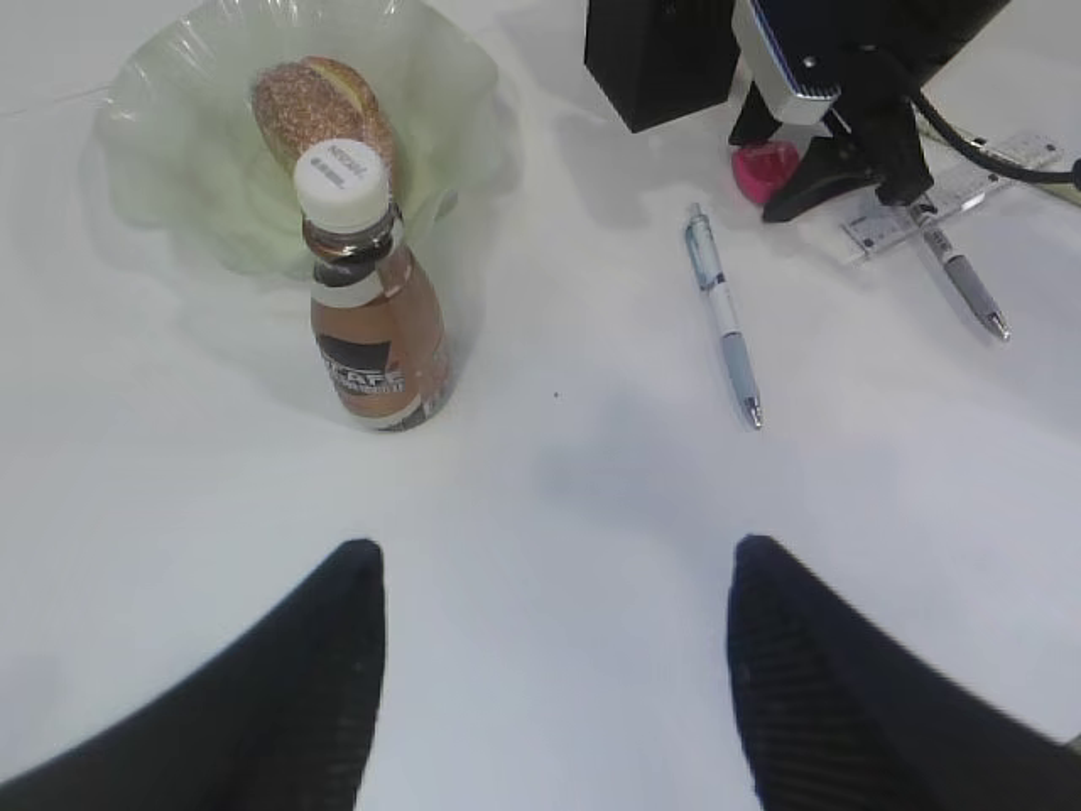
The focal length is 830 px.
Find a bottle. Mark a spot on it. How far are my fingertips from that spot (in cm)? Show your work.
Where the fingertips would meet: pixel (557, 596), depth ≈ 12.0 cm
Bottle: pixel (377, 320), depth ≈ 34.2 cm
Forward = object depth - fingertip depth = 34.2 - 12.0 = 22.2 cm
Right of the fingertips ≈ -7.0 cm
Down from the fingertips ≈ -5.5 cm
Distance = sqrt(forward^2 + right^2 + down^2) = sqrt(22.2^2 + (-7.0)^2 + (-5.5)^2) = 23.9 cm
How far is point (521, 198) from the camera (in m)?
0.50
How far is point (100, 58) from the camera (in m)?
0.55
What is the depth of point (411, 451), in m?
0.42
